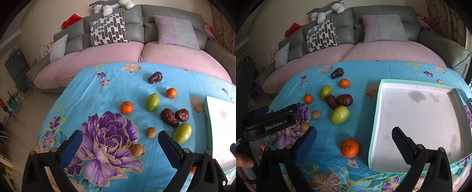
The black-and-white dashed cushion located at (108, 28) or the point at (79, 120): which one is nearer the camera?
point at (79, 120)
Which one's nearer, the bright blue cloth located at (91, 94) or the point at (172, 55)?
bright blue cloth located at (91, 94)
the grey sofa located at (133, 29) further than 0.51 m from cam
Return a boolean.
true
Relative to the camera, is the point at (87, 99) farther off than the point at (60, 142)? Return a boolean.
true
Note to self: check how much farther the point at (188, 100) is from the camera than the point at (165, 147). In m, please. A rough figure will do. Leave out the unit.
0.14
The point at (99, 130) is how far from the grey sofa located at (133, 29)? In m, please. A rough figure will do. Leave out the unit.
0.97
